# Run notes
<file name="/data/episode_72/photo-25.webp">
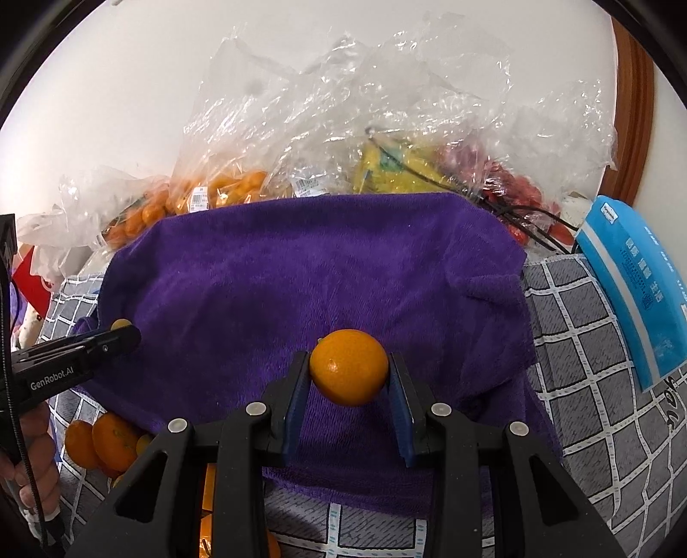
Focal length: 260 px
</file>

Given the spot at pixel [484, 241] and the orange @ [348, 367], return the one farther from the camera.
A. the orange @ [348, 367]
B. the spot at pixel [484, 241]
B
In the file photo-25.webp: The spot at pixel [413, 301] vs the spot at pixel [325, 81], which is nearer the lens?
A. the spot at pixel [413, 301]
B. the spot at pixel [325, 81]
A
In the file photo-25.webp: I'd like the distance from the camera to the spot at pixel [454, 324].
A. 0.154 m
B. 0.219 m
A
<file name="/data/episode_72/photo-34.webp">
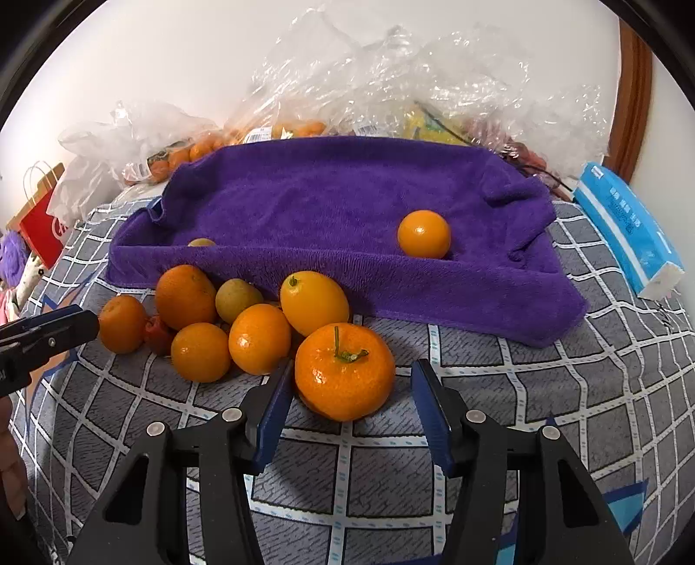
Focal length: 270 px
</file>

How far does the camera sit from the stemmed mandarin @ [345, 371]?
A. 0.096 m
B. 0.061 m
A
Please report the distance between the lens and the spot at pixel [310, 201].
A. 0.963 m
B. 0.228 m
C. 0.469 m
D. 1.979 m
B
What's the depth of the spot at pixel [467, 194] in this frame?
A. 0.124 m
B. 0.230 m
B
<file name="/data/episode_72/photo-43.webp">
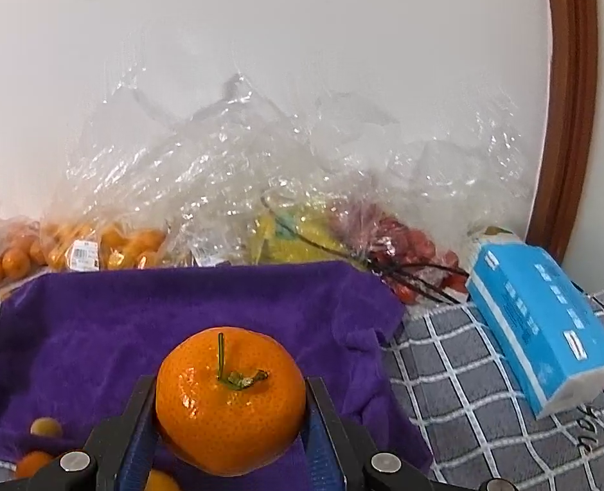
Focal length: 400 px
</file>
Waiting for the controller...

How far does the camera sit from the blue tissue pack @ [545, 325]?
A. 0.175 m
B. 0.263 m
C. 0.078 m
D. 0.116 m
B
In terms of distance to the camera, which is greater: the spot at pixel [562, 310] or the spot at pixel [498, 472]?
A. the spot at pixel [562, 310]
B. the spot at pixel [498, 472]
A
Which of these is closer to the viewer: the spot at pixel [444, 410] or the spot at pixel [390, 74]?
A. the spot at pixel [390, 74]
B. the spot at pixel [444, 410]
B
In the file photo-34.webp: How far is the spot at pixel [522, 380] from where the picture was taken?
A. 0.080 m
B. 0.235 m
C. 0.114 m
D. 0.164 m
C
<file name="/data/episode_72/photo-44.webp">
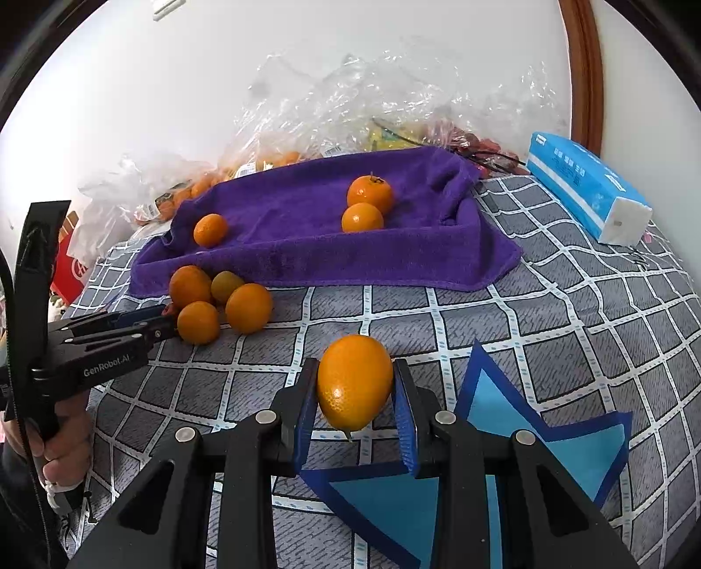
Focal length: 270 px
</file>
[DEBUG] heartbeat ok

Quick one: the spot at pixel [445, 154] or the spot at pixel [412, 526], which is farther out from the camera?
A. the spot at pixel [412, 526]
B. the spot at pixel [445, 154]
B
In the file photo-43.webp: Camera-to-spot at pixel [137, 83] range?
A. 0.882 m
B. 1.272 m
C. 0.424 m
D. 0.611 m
C
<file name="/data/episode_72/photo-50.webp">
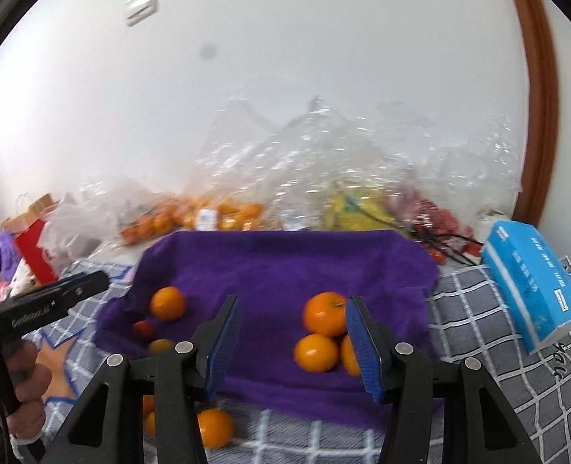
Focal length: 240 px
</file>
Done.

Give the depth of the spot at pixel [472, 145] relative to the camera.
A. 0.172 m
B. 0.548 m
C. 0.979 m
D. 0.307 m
D
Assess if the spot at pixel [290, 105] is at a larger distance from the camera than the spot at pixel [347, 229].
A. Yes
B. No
A
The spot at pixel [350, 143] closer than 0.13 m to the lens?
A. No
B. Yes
A
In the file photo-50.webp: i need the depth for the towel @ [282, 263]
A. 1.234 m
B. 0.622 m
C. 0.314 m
C
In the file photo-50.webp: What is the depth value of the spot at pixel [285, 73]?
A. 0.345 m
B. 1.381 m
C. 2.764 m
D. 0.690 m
A
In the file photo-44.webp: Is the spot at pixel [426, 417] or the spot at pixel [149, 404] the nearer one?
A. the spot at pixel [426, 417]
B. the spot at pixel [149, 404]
A
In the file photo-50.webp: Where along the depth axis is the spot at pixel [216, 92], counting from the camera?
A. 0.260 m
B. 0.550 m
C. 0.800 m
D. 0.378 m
D
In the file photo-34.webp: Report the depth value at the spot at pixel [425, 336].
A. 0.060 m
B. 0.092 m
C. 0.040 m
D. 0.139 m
D
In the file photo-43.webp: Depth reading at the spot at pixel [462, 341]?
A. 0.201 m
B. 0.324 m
B
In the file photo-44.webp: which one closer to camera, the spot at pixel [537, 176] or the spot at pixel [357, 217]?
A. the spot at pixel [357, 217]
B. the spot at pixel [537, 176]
A
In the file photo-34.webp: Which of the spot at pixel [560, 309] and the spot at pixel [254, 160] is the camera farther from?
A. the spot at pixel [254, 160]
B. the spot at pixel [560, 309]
A
